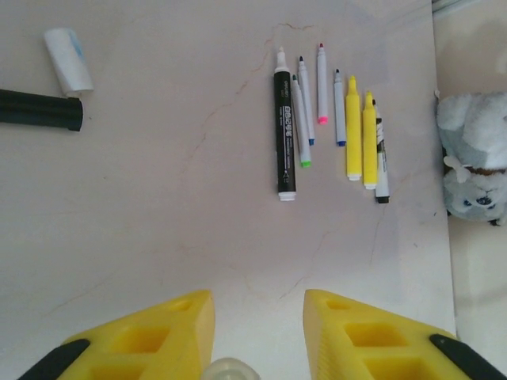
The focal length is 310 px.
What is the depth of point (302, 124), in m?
0.291
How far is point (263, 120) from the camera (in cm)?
26.7
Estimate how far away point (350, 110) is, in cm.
35.2
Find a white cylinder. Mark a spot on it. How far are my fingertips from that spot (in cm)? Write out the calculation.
Where the fingertips would meet: at (259, 305), depth: about 9.4 cm
White cylinder: at (62, 43), depth: about 15.5 cm
Forward = object depth - fingertip depth = 15.5 - 9.4 = 6.1 cm
Right of the fingertips: about -9.8 cm
Down from the fingertips: about -10.9 cm
Straight-line distance = sqrt(forward^2 + right^2 + down^2) = sqrt(6.1^2 + (-9.8)^2 + (-10.9)^2) = 15.9 cm
